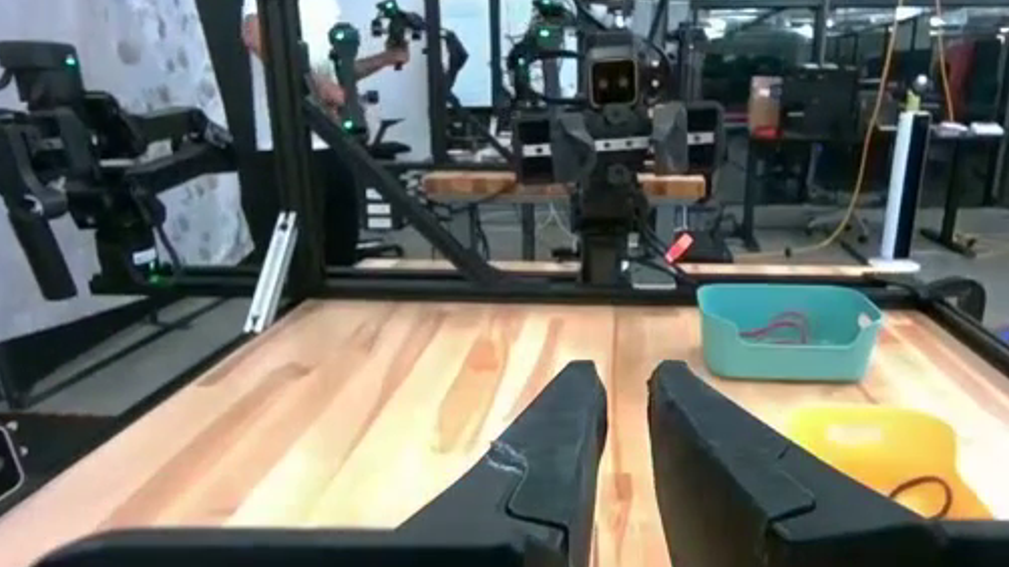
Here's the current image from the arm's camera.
the teal basket physical width - 0.143 m.
the teal basket depth value - 0.564 m.
